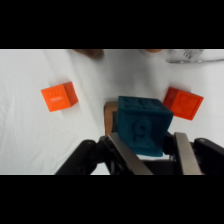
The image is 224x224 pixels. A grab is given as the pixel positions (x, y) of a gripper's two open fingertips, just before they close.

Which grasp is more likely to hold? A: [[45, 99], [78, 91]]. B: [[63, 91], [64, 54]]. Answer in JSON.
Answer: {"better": "A", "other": "finger_hits_object"}

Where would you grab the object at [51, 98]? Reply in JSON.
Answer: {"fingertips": [[55, 79], [67, 111]]}

